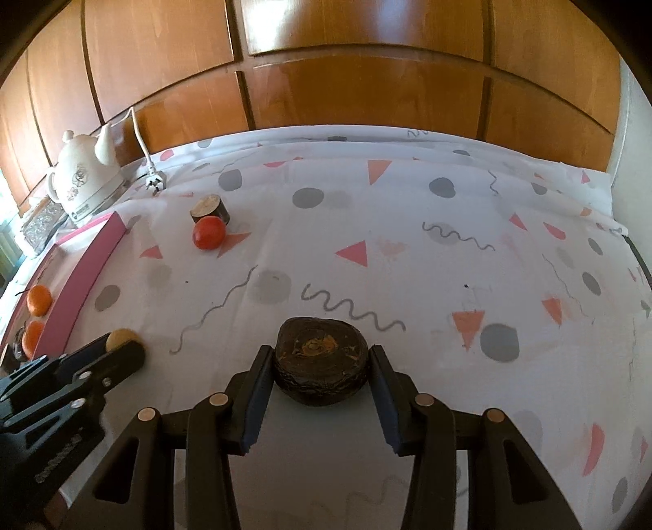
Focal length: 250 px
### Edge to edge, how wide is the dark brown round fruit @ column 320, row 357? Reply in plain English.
The width of the dark brown round fruit @ column 320, row 357 is 4.0 cm.

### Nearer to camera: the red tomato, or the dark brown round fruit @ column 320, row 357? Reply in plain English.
Between the red tomato and the dark brown round fruit @ column 320, row 357, the one that comes first in depth is the dark brown round fruit.

